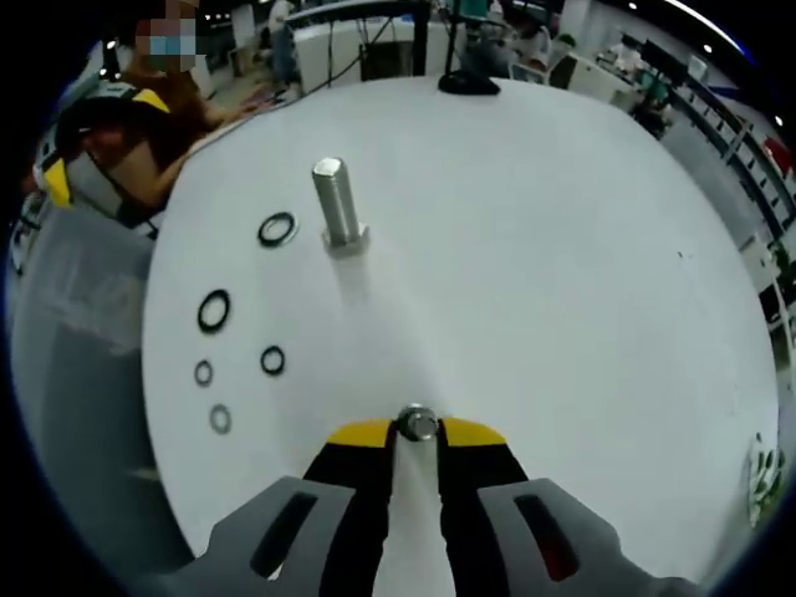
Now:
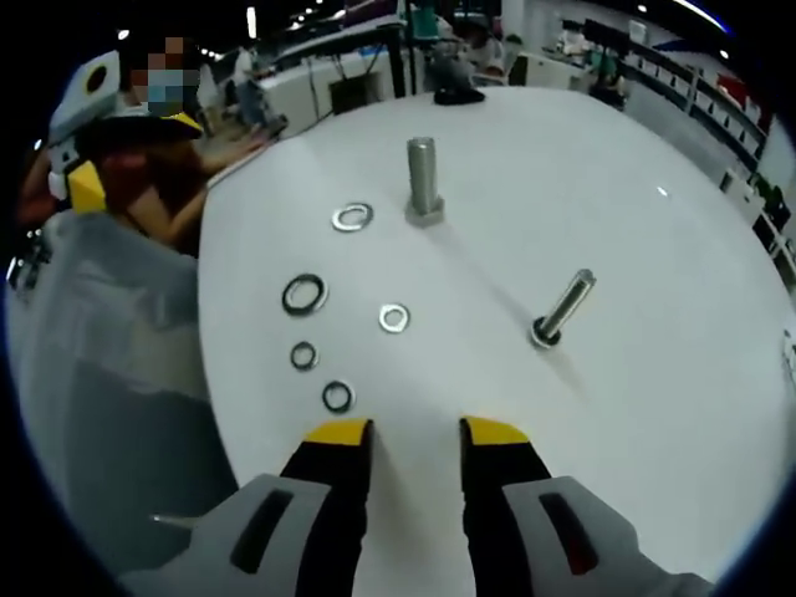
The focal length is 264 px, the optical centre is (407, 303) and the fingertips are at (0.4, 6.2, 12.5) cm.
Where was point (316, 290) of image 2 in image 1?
[224, 309]
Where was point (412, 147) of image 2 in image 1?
[318, 175]
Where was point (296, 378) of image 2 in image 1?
[196, 392]
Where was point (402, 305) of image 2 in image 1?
[283, 346]
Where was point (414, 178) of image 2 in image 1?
[326, 207]
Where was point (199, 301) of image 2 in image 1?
[148, 289]
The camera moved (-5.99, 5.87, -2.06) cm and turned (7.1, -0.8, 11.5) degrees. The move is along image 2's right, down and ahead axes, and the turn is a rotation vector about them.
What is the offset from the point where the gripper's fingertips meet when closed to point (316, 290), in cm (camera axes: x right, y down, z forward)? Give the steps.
Match in image 1: (224, 309)
Lens distortion: too large to triangulate
Depth ≈ 17.8 cm
Right of the camera ≈ -6.4 cm
Down from the camera ≈ -0.9 cm
Offset = (right, down, depth) − fingertips = (-6.4, -0.9, 17.8) − (0.4, 6.2, 12.5) = (-6.8, -7.1, 5.3) cm
Between the fingers? no
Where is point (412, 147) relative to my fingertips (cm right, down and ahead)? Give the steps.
Match in image 1: (318, 175)
Lens distortion: too large to triangulate
Depth ≈ 15.1 cm
Right of the camera ≈ 0.3 cm
Down from the camera ≈ -10.2 cm
Offset = (right, down, depth) − fingertips = (0.3, -10.2, 15.1) − (0.4, 6.2, 12.5) = (-0.1, -16.4, 2.6) cm
Between the fingers? no
